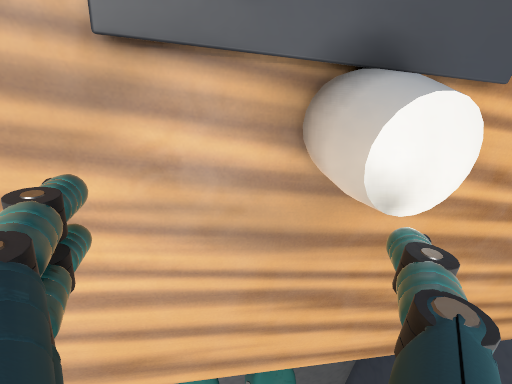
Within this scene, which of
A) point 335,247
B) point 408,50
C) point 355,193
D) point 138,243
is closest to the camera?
point 355,193

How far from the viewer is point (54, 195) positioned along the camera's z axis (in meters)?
0.10

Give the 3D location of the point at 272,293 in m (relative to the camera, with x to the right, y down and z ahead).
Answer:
(0.016, 0.096, 0.268)

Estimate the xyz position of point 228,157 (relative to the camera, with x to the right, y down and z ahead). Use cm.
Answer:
(-1.9, -2.4, 19.6)

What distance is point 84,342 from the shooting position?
0.796ft

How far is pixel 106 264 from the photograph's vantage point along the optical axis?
0.698 ft

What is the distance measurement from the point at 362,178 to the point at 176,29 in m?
0.12

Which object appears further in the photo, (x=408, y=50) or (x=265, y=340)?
(x=265, y=340)

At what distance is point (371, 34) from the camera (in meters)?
0.17

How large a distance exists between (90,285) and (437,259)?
23.0cm

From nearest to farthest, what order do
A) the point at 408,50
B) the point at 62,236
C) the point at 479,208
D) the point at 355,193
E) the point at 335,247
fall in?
the point at 62,236 → the point at 355,193 → the point at 408,50 → the point at 335,247 → the point at 479,208

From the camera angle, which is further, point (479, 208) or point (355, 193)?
point (479, 208)

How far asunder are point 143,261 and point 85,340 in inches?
3.79

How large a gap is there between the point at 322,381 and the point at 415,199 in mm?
2192

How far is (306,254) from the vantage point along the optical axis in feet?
0.84

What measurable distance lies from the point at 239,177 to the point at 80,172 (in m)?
0.10

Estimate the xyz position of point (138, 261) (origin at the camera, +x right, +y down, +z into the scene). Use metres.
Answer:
(-0.090, 0.054, 0.218)

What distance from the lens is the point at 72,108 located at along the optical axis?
16.1 cm

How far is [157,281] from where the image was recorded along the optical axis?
23.1cm

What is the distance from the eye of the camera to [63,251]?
104mm

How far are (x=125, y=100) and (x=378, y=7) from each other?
6.08 inches

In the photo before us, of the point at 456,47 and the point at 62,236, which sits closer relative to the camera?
the point at 62,236

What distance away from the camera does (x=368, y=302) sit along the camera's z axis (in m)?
0.31
